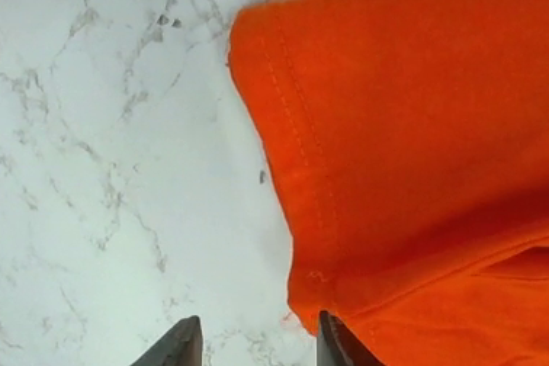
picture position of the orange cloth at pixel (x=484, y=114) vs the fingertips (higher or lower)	higher
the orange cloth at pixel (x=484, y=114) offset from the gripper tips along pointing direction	2.4 in
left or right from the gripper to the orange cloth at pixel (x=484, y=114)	right
